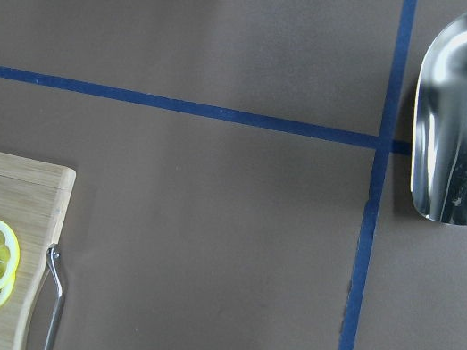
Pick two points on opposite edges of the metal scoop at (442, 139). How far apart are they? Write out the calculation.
Actual span: about 13.7 cm
Endpoints: (442, 29), (442, 222)
Span in the image = 222 - 29 = 193 px
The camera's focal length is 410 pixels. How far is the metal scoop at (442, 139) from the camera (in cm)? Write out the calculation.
Depth = focal length * actual span / span in the image = 410 * 13.7 / 193 = 29.1 cm
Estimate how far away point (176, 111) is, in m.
0.341
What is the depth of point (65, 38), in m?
0.363
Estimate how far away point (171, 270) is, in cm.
32.4
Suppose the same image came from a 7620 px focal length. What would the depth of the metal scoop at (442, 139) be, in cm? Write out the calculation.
Depth = focal length * actual span / span in the image = 7620 * 13.7 / 193 = 540.9 cm
